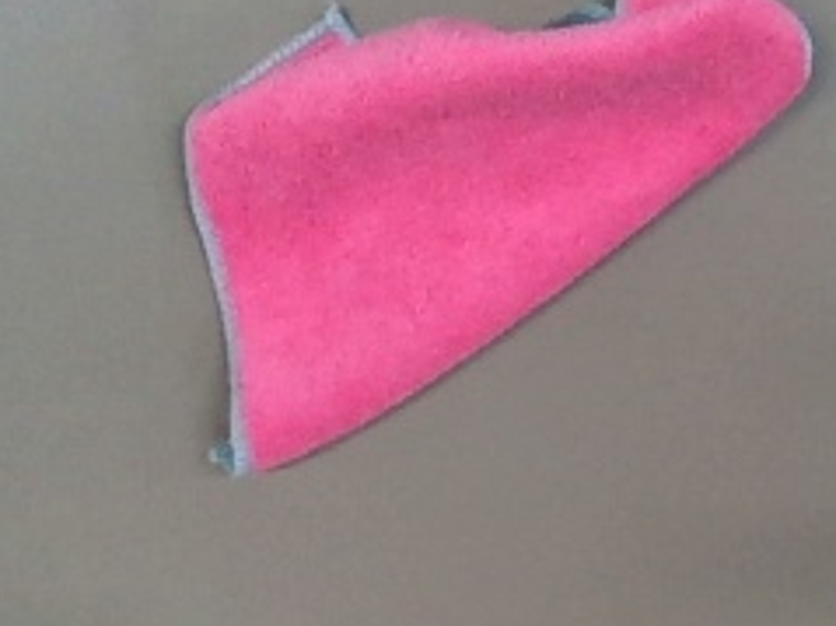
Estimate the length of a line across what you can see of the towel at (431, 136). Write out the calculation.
Physical span ≈ 13.8 cm
Opposite edges: (335, 4), (549, 298)
Apparent span = √((549 − 335)² + (298 − 4)²) = 364 px
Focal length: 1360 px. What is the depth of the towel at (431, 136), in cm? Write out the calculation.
Distance from the camera = focal length × physical span / apparent span = 1360 × 13.8 / 364 = 51.6 cm
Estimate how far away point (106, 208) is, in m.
0.53
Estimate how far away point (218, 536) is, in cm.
56.0
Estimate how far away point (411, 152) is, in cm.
51.6
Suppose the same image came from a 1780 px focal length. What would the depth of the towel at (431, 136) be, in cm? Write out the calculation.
Distance from the camera = focal length × physical span / apparent span = 1780 × 13.8 / 364 = 67.5 cm
